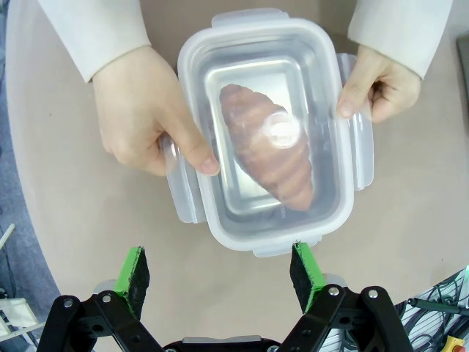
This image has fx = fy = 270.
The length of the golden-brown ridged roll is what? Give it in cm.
approx. 12.4 centimetres
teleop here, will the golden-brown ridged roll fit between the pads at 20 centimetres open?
yes
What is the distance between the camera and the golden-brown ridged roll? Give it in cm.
approx. 24.7 centimetres
